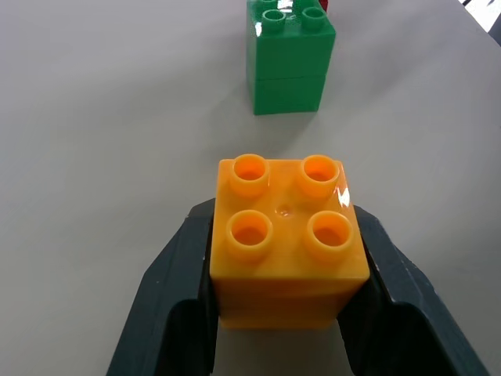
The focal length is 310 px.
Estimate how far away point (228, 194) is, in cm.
7.4
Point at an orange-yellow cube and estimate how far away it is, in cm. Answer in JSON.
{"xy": [290, 265], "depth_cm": 6.3}
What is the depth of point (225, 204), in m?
0.072
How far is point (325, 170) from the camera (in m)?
0.076
